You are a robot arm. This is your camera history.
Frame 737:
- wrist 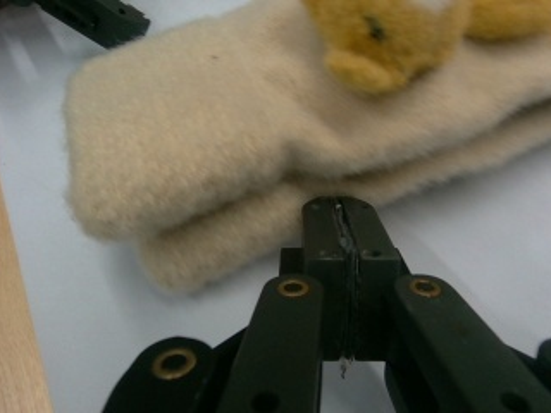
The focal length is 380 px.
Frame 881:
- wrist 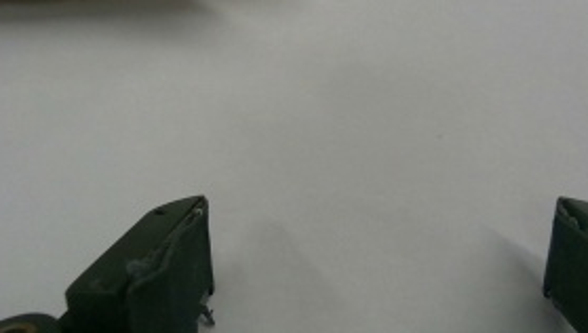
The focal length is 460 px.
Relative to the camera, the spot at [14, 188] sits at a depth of 13 cm.
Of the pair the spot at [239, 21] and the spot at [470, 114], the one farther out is the spot at [239, 21].
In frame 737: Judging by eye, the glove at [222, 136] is 11 cm from the camera.
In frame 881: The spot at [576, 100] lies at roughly 15 cm from the camera.
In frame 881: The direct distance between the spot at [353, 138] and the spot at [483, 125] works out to 4 cm.
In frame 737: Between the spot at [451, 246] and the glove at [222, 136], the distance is 8 cm.
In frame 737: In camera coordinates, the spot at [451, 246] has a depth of 12 cm.
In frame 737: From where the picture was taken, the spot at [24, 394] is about 11 cm away.
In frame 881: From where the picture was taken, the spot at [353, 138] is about 14 cm away.
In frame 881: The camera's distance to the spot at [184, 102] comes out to 15 cm.
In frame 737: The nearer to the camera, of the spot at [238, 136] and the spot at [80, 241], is the spot at [238, 136].
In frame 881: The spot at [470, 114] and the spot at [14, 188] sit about 14 cm from each other.
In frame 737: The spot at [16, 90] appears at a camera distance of 18 cm.
